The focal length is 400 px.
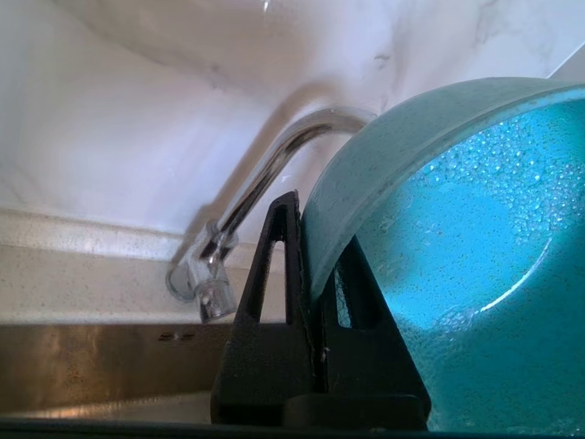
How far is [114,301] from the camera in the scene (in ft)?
1.449

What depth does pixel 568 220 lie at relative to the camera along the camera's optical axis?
6.61 inches

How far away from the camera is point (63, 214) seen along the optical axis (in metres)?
0.432

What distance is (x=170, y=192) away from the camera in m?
0.472

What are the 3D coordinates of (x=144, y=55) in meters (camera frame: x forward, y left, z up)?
(0.351, 0.134, 0.149)

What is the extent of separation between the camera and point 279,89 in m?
0.431

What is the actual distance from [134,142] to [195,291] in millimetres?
193

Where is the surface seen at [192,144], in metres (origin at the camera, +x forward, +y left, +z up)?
(0.437, 0.112, 0.084)

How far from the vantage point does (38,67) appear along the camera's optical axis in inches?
12.70

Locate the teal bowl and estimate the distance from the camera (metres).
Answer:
(480, 255), 0.177 metres

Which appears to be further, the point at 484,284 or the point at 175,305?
the point at 175,305

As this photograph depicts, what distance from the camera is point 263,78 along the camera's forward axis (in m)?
0.415

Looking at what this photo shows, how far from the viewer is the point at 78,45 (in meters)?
0.323

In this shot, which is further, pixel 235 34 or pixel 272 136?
pixel 272 136

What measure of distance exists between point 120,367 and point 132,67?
14.10 inches

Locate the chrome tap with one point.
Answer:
(267, 177)

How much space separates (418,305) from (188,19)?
30.7 centimetres

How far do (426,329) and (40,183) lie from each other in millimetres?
397

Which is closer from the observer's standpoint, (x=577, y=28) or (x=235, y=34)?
(x=235, y=34)
